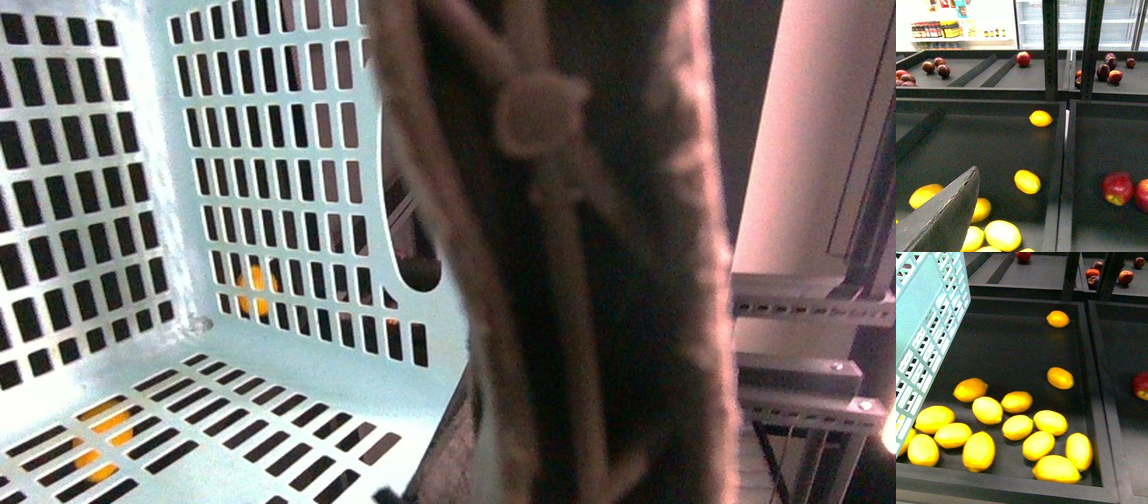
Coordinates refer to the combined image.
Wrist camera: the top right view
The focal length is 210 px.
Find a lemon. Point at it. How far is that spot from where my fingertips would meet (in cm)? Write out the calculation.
Where the fingertips would meet: pixel (1064, 175), depth ~ 10.0 cm
Lemon: pixel (1027, 180), depth ~ 55.0 cm
Forward = object depth - fingertip depth = 55.0 - 10.0 = 45.0 cm
Right of the fingertips ~ -6.3 cm
Down from the fingertips ~ 11.5 cm
Distance = sqrt(forward**2 + right**2 + down**2) = sqrt(45.0**2 + (-6.3)**2 + 11.5**2) = 46.9 cm
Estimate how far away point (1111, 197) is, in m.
0.498
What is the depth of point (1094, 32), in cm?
72.6
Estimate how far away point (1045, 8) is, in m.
0.706
